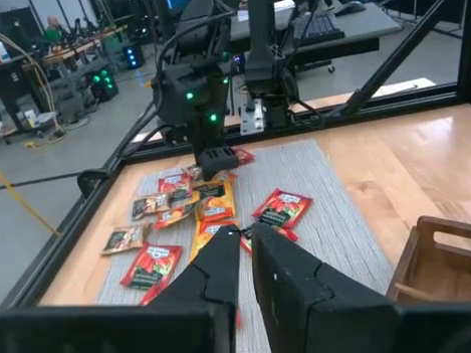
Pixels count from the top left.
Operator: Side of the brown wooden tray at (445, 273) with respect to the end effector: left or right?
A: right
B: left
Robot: A: right
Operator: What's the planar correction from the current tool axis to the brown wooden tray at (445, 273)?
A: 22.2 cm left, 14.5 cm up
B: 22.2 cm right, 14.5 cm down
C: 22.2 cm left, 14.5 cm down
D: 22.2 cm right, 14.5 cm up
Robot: B: 22.2 cm right, 14.5 cm down
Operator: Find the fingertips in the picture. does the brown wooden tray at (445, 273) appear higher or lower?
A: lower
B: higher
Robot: A: lower
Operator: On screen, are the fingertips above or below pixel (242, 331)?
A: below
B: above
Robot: B: above
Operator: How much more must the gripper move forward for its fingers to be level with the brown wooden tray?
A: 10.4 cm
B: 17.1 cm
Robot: B: 17.1 cm
